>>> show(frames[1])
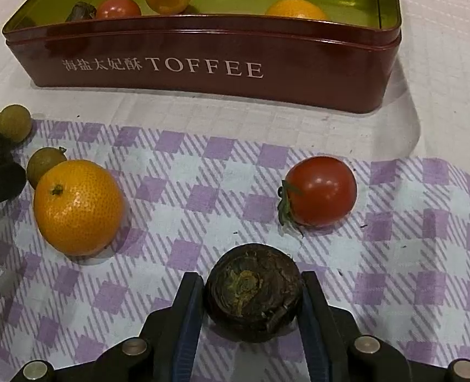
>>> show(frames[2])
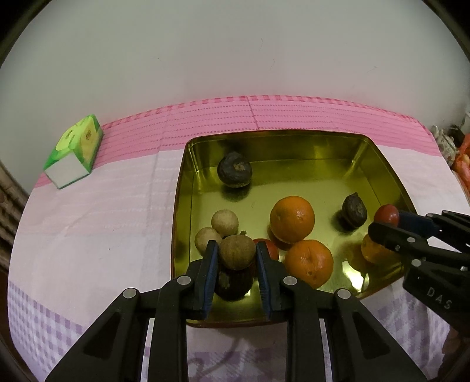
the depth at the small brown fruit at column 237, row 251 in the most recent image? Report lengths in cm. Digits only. 10.9
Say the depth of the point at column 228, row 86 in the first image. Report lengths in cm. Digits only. 16.6
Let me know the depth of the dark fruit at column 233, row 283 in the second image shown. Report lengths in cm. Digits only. 12.4
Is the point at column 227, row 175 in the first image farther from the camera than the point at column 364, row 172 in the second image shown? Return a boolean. false
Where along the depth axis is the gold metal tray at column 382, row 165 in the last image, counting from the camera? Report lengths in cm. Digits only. 16.8
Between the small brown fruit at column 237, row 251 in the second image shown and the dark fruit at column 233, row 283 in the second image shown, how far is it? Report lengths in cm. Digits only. 3.4
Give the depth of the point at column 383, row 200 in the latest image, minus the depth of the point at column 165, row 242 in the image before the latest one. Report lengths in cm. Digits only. 3.2
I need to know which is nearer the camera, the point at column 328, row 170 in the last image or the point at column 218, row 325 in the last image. point at column 218, row 325 in the last image
